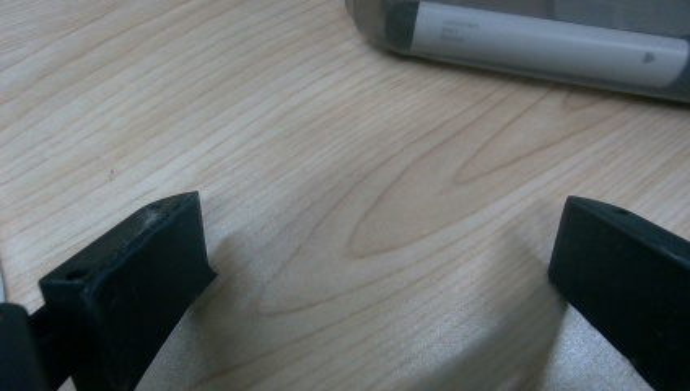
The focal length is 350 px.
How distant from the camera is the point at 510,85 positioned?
0.125 meters

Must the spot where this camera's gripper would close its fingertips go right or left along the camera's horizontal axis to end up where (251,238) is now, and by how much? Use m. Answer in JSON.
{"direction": "left", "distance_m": 0.037}

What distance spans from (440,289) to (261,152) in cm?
6.8

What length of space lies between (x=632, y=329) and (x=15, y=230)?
0.515ft

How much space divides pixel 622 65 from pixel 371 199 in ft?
0.294

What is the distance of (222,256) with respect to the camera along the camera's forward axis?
100 mm

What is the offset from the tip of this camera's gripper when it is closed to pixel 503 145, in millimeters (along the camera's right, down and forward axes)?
(42, -24, 1)

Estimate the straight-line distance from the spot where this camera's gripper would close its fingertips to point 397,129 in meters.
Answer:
0.031

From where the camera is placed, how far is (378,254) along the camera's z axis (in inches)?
3.95

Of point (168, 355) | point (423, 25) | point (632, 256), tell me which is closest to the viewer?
point (632, 256)

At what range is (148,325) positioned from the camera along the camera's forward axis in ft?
0.215

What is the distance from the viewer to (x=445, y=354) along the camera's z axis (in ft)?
0.295

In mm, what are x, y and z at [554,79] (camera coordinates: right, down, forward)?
(72, -40, 120)

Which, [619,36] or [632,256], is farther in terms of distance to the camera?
[619,36]

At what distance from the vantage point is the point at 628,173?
0.364ft

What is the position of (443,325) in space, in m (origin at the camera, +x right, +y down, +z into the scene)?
(0.026, 0.034, 0.093)

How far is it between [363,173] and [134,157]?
0.074 m

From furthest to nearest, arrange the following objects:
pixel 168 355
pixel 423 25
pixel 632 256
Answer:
1. pixel 423 25
2. pixel 168 355
3. pixel 632 256

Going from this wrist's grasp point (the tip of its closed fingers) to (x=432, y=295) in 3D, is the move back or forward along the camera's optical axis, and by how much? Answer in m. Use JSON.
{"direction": "back", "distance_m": 0.018}

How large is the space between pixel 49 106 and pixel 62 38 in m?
0.033

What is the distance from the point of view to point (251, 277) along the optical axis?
0.321 ft

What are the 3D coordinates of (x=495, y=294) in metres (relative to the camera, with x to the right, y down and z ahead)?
(0.041, 0.027, 0.096)

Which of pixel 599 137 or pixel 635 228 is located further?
pixel 599 137

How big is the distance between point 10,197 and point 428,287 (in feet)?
0.421

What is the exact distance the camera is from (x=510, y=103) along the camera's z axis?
0.122 meters

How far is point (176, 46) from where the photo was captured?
132 millimetres

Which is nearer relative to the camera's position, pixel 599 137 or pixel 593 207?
pixel 593 207
